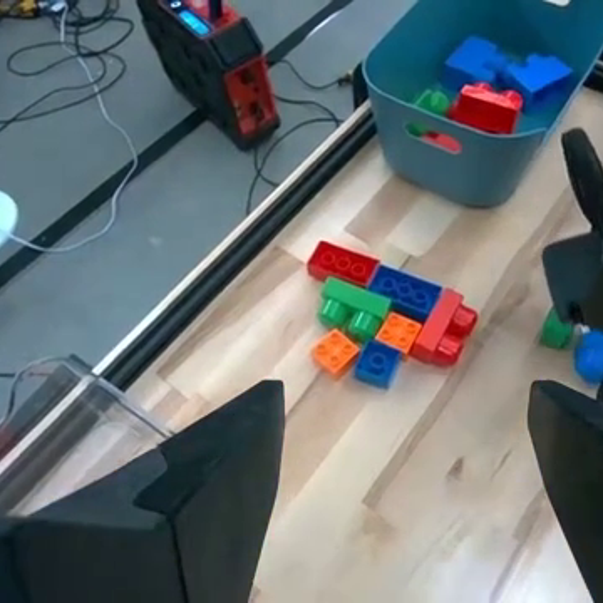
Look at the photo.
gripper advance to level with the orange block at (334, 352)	0.337 meters.
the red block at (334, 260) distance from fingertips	0.415 meters.
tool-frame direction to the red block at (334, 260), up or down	Down.
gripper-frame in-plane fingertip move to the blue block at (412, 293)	Right by 0.037 meters; down by 0.104 meters.
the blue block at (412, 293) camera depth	0.498 meters.
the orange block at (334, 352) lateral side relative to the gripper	Left.
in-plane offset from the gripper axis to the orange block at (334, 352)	Left by 0.034 meters; down by 0.145 meters.
